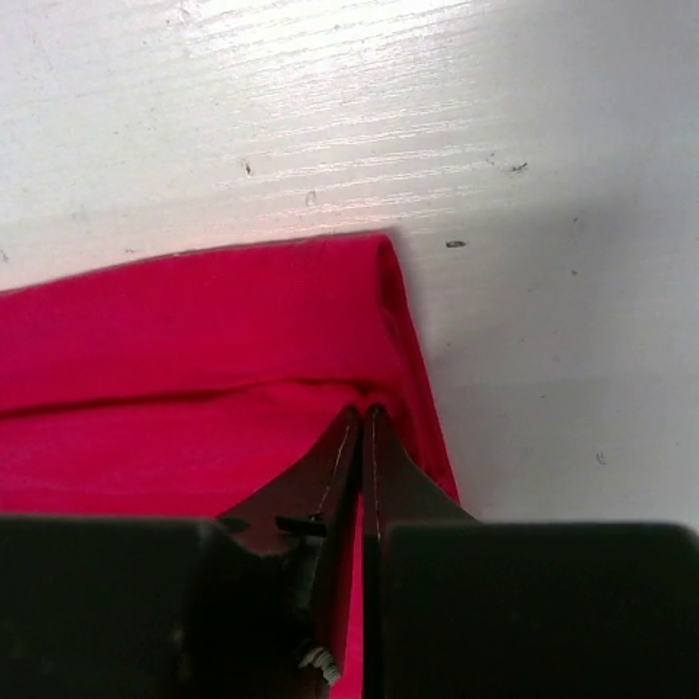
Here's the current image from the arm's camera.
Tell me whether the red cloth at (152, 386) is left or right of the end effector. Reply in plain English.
The red cloth at (152, 386) lies to the gripper's left.
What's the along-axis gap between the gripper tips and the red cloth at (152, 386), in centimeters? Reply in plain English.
The along-axis distance from the fingertips to the red cloth at (152, 386) works out to 2 cm.
